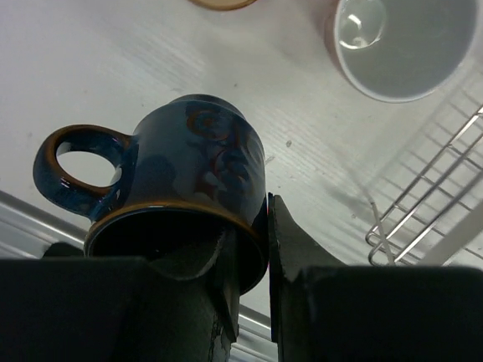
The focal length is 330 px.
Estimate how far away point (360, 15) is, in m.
0.22
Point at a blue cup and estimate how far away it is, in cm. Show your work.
Position in the image: (189, 165)
Edges: (39, 148), (266, 204)
Apparent size = √((266 − 39)² + (204 − 148)²) = 234 px
True size ≈ 8.4 cm
Distance = focal length × true size / apparent size = 330 × 8.4 / 234 = 11.8 cm
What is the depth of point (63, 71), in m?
0.23
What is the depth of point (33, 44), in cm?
22.4
